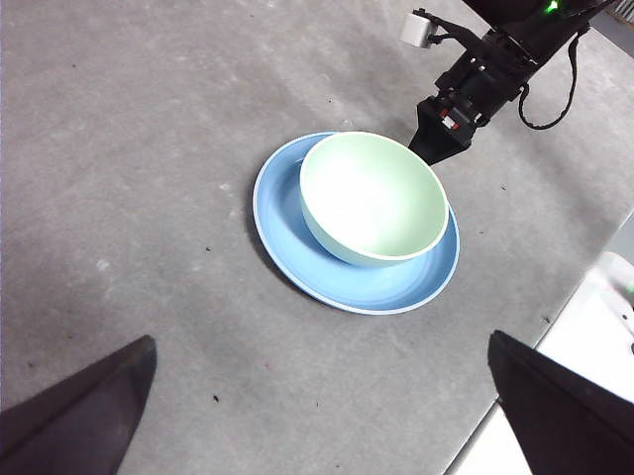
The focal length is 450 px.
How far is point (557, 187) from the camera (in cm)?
55.7
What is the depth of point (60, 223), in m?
0.358
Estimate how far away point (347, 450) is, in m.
0.330
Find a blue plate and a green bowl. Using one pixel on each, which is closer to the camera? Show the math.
Blue plate: at (372, 291), depth ≈ 39.9 cm
Green bowl: at (374, 207), depth ≈ 45.8 cm
Compare the depths: 39.9 < 45.8
Answer: blue plate
